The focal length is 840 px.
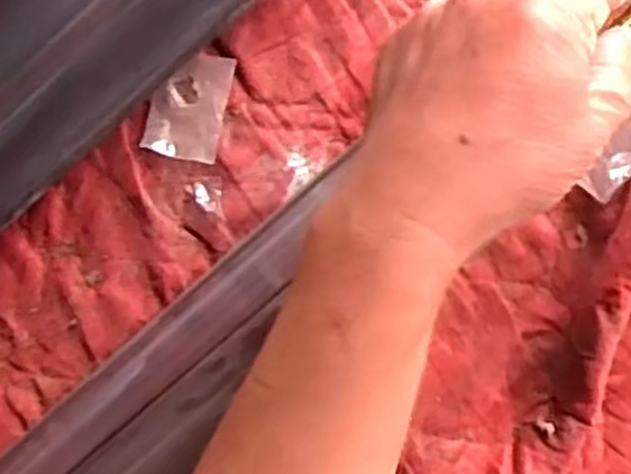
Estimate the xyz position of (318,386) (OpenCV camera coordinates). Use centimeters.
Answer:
(0.1, 5.0, 27.8)

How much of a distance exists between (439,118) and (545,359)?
1.372 feet

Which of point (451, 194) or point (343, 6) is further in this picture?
point (343, 6)

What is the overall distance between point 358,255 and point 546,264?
0.415 meters

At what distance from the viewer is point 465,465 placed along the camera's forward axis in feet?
2.116

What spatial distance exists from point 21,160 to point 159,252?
0.126 m

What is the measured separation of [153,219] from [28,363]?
0.147 meters

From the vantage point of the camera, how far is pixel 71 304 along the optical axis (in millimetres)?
638

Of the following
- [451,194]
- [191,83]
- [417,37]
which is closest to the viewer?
[451,194]

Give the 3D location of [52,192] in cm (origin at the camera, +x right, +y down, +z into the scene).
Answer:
(-20.0, -3.4, 63.4)

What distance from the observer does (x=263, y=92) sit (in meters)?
0.642

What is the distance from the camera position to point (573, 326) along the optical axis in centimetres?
65.6

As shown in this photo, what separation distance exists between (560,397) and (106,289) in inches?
14.12

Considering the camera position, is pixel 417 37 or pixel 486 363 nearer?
pixel 417 37

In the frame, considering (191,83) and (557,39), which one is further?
(191,83)

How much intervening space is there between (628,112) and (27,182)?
41.5 cm

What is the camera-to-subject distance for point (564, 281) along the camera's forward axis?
2.169 feet

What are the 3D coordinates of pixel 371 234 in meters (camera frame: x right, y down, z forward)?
(0.018, -0.001, 0.280)

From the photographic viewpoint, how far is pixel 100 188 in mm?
642

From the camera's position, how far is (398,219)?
278mm

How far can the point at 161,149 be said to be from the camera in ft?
2.065

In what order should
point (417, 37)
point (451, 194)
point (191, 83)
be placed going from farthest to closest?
point (191, 83) → point (417, 37) → point (451, 194)

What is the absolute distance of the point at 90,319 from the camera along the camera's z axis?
639 millimetres
